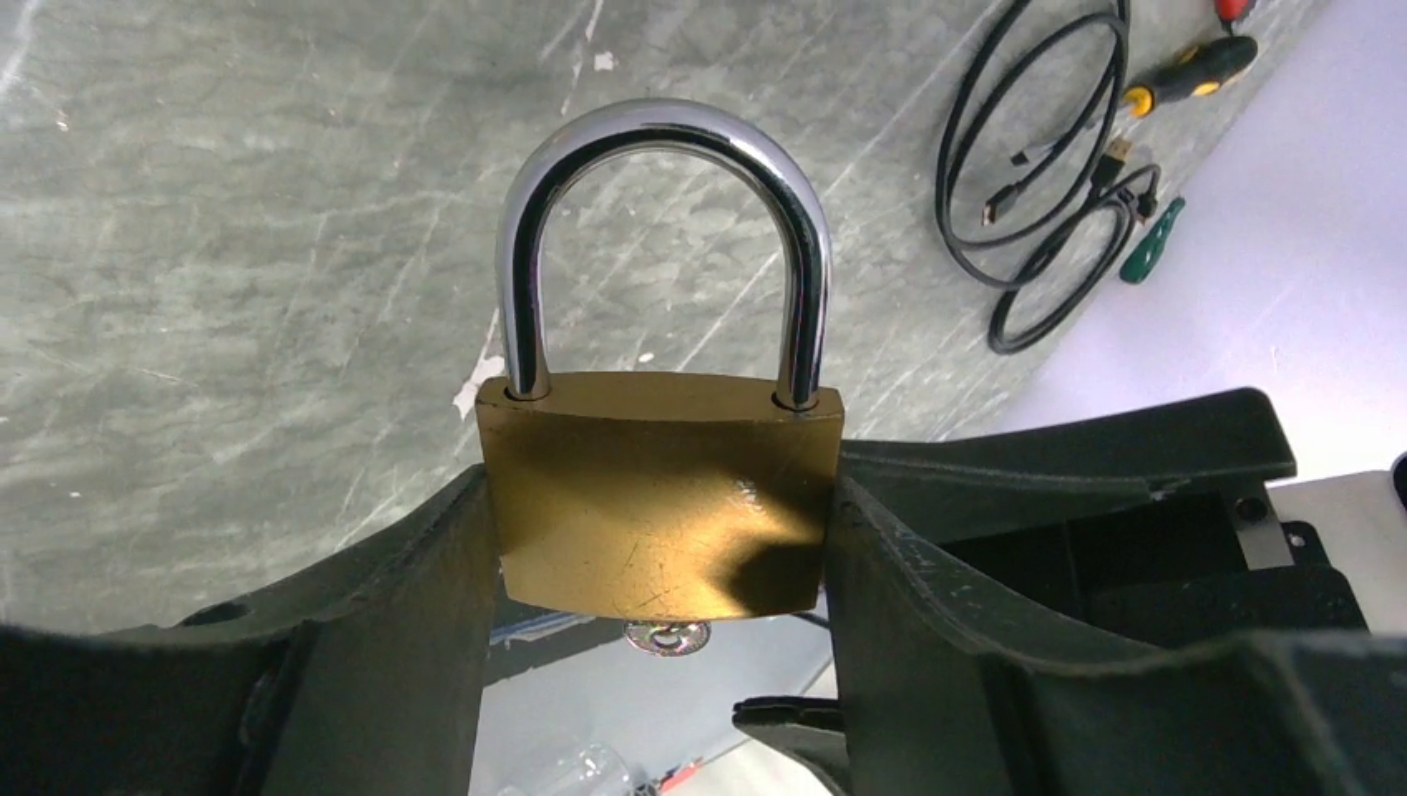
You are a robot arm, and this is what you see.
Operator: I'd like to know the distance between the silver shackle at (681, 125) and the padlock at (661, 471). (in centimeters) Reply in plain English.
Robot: About 5.9cm, straight-line.
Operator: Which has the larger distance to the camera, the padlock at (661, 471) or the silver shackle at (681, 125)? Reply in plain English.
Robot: Farther: the padlock
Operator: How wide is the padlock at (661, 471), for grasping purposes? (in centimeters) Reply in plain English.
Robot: I'd estimate 5.4cm.
